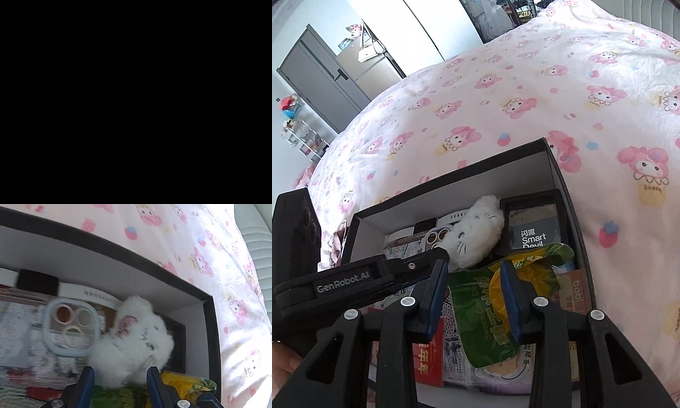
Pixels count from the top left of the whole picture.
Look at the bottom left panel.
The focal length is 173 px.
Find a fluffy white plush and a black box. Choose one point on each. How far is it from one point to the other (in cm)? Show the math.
Fluffy white plush: pixel (134, 338), depth ~ 14.1 cm
Black box: pixel (64, 229), depth ~ 9.5 cm
Gap across the image ~ 8.8 cm
Depth gap = 14.1 - 9.5 = 4.6 cm
Straight-line distance = sqrt(gap across the image**2 + depth gap**2) = sqrt(8.8**2 + 4.6**2) = 9.9 cm
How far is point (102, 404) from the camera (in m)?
0.145
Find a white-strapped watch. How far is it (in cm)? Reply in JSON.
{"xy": [36, 282], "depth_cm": 13.8}
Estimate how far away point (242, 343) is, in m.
0.364
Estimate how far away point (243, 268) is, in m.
0.567
